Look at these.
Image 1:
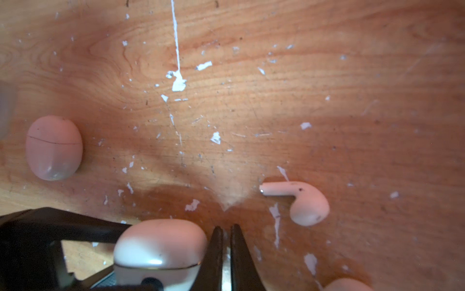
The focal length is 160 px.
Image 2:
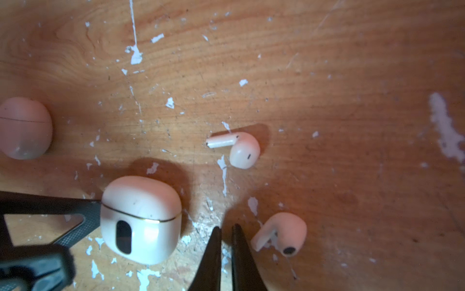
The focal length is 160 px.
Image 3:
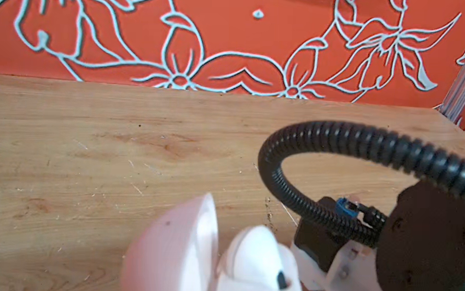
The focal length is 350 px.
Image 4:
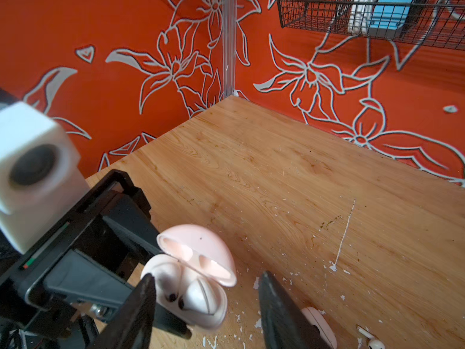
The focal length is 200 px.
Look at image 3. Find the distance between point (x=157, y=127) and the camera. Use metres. 0.493
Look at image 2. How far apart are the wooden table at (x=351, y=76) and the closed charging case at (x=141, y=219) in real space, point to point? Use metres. 0.133
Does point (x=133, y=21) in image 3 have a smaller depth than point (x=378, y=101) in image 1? No
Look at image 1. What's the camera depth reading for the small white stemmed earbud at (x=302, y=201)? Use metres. 0.077
